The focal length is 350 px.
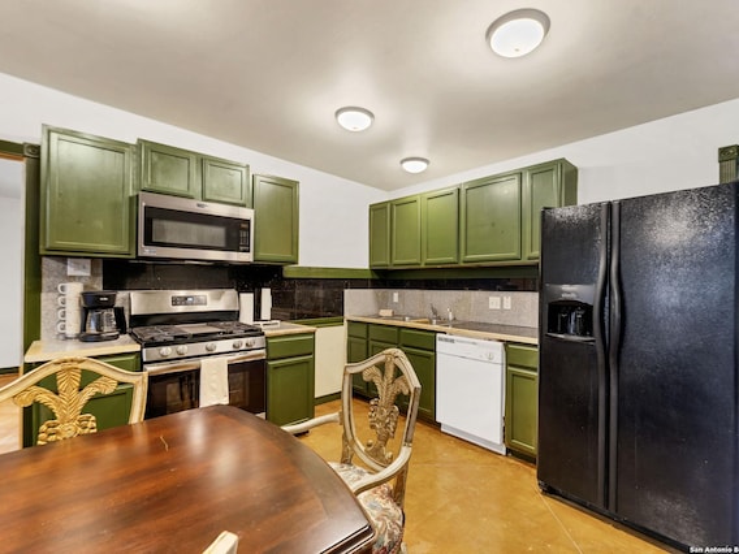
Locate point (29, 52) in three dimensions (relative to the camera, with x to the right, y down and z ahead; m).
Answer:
(-1.89, -1.25, 2.06)

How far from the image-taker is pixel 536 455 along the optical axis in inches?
90.4

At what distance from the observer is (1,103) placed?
232 cm

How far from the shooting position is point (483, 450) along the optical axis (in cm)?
274

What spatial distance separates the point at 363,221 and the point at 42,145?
9.35ft

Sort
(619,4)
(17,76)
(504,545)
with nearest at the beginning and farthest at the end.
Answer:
(619,4) < (504,545) < (17,76)

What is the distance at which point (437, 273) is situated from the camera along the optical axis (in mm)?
3842

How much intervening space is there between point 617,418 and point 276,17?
2.65 metres

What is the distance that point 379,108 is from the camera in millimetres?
2460

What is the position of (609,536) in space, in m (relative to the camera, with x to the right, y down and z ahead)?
(1.26, 1.36, 1.79)

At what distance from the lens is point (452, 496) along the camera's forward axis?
2.17 metres

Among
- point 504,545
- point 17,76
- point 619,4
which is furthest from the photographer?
point 17,76

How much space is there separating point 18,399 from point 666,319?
2754 millimetres

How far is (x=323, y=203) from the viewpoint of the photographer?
3983 mm

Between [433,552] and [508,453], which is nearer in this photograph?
[433,552]

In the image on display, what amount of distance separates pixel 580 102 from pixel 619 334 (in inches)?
60.2

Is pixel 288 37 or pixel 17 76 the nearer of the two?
pixel 288 37

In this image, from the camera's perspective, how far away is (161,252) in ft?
8.26

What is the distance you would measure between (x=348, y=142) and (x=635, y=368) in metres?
2.62

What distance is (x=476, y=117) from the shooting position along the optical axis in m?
2.53

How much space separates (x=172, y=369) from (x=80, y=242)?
39.2 inches

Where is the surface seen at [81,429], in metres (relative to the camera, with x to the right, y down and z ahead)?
(-1.07, 0.57, 1.37)
